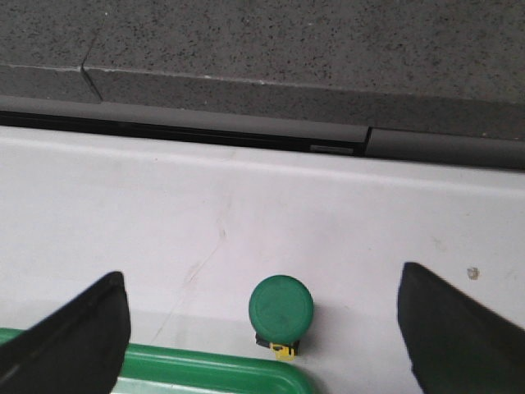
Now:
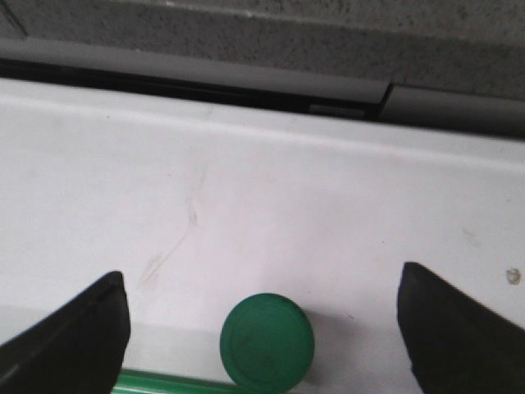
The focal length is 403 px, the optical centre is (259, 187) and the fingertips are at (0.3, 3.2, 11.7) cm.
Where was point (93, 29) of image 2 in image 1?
[151, 95]
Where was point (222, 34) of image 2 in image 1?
[244, 96]
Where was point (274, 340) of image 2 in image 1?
[286, 305]
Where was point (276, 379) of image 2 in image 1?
[288, 330]
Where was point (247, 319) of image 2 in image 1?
[266, 292]
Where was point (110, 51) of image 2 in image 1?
[161, 110]
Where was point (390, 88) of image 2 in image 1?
[370, 130]
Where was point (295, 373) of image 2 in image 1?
[301, 326]
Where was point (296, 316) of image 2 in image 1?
[301, 289]
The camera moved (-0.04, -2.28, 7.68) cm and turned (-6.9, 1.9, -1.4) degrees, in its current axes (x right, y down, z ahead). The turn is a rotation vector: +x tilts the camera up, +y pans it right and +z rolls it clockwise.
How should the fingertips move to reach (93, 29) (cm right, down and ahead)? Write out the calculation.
In image 1: (151, 95)
Lens distortion: small
Without the rotation = (151, 95) rotated by (6.9, -1.9, 1.4) degrees = (135, 38)
Shift in x = 135 - 93 = 42 px
Pixels from centre = 135 - 259 = -124 px
Depth = (focal length × move right - pixels from centre × move ahead) / shift = (403 × (-0.04) - (-124) × 7.68) / 42 = (-16.12 - (-952.32)) / 42 = 936.2 / 42 = 22.3 cm
Right of the camera ≈ -9.1 cm
Down from the camera ≈ -8.6 cm
Offset = (right, down, depth) - fingertips = (-9.1, -8.6, 22.3) - (0.3, 3.2, 11.7) = (-9.4, -11.8, 10.6) cm
Between the fingers? no
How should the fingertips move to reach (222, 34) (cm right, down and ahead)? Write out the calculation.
In image 1: (244, 96)
Lens distortion: small, but the point shifts too little to triangulate reliably
Estimated depth ≈ 21.5 cm
Right of the camera = (x - centre x) × depth / focal length = (222 - 259) × 21.5 / 403 = -2.0 cm
Down from the camera = (y - centre y) × depth / focal length = (34 - 187) × 21.5 / 403 = -8.2 cm
Offset = (right, down, depth) - fingertips = (-2.0, -8.2, 21.5) - (0.3, 3.2, 11.7) = (-2.3, -11.4, 9.8) cm
Between the fingers? no
